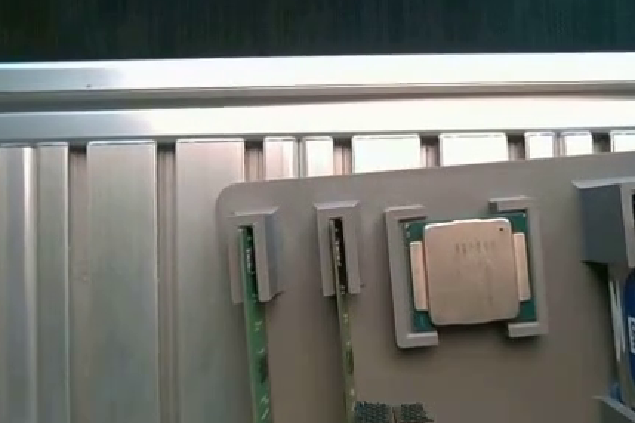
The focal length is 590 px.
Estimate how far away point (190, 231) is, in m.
0.260
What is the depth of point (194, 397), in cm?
25.6
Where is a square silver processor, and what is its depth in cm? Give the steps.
Position in the image: (469, 253)
Endpoints: (467, 221), (474, 323)
Apparent size = √((474 − 467)² + (323 − 221)²) = 102 px
True size ≈ 4.2 cm
Distance from the camera = focal length × true size ÷ apparent size = 590 × 4.2 ÷ 102 = 24.3 cm
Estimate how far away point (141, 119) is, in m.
0.264
